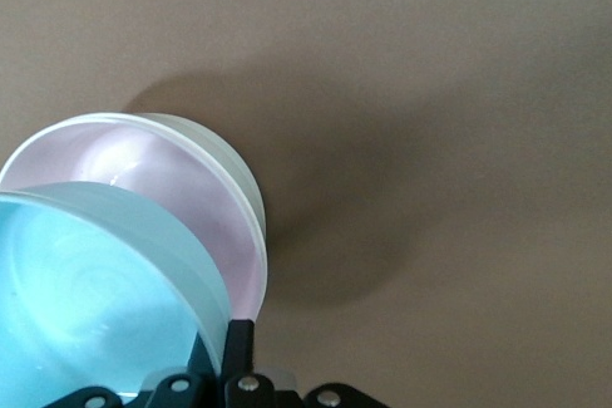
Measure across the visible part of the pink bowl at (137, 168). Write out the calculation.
Actual size ≈ 10.3 cm
Edges: (45, 129), (265, 247)
Size in pixels = √((265 - 45)² + (247 - 129)²) = 250 px
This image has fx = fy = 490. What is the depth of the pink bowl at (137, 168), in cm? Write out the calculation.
Depth = focal length · actual size / size in pixels = 490 · 10.3 / 250 = 20.2 cm
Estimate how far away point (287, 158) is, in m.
0.218
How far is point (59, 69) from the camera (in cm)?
22.9
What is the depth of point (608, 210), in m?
0.189
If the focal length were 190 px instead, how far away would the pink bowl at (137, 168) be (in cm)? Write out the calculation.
Depth = focal length · actual size / size in pixels = 190 · 10.3 / 250 = 7.8 cm
